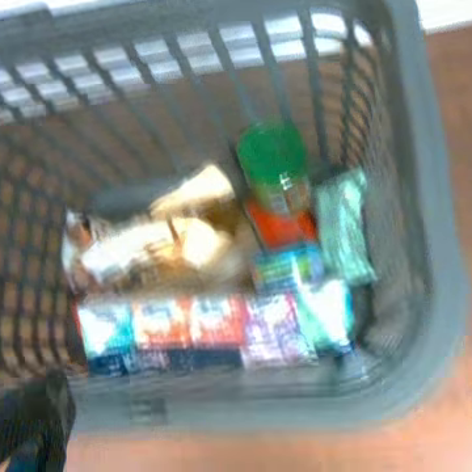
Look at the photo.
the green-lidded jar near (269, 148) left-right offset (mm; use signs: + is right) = -27
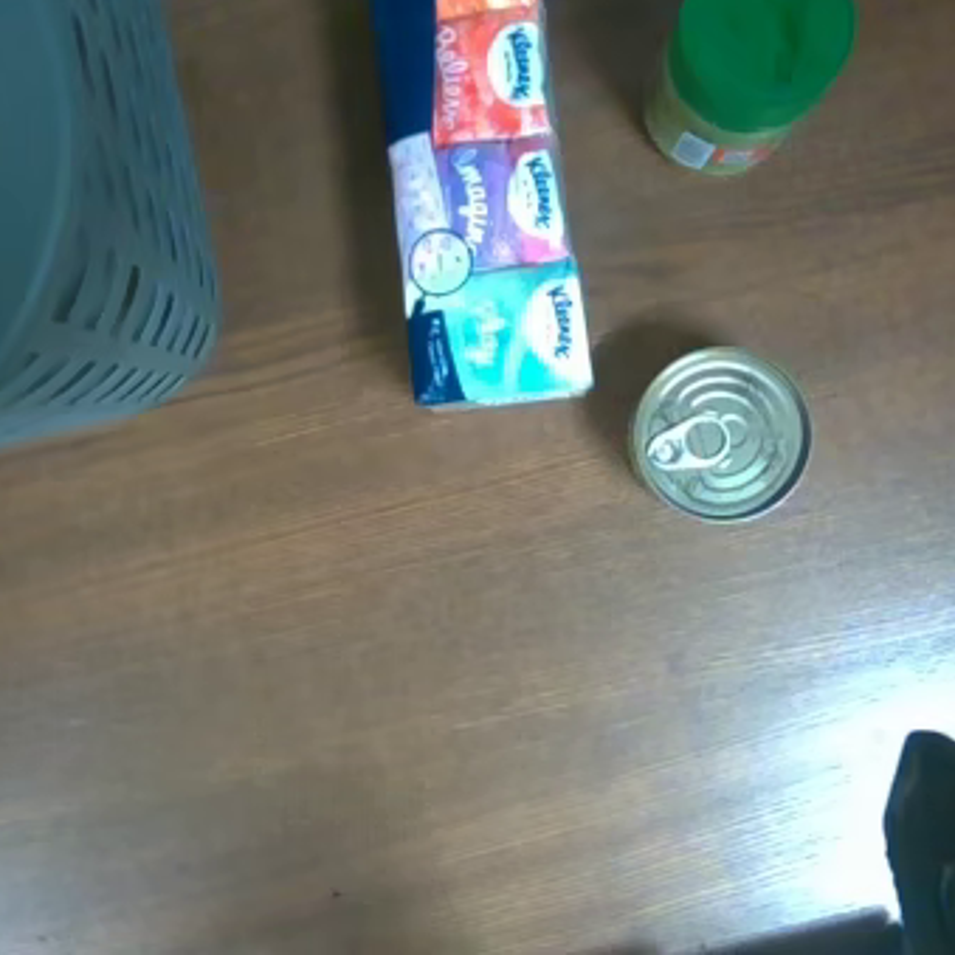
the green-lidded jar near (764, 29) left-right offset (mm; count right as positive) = 128
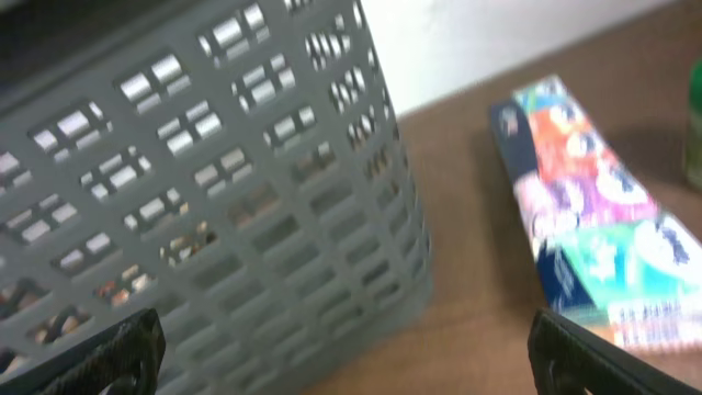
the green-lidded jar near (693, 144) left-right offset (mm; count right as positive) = 238
